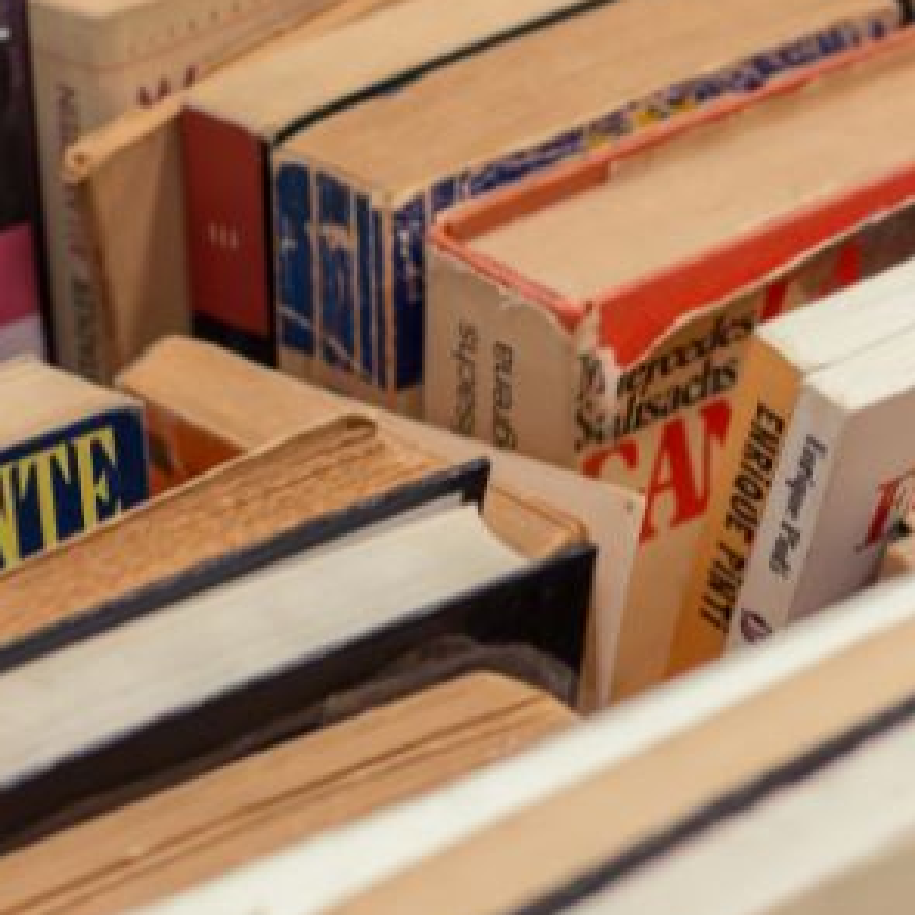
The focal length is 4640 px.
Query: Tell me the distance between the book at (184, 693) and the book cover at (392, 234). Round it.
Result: About 15 centimetres
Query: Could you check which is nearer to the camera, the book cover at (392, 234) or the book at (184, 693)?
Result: The book
